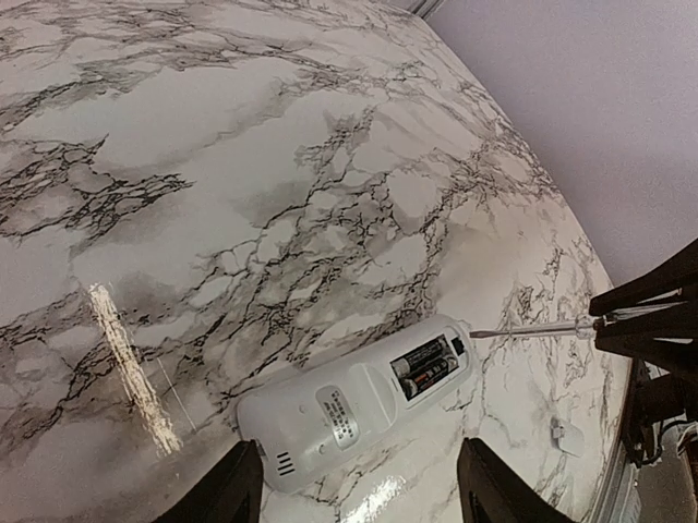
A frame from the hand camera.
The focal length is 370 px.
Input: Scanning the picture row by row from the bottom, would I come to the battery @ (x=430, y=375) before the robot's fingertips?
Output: Nope.
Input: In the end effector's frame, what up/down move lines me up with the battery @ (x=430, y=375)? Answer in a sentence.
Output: The up/down offset of the battery @ (x=430, y=375) from the tool axis, in gripper coordinates, is 3.8 cm down.
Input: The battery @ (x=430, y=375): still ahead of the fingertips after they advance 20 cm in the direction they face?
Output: nope
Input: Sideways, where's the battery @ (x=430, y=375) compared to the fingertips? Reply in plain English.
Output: 3.7 cm to the right to line up with the battery @ (x=430, y=375).
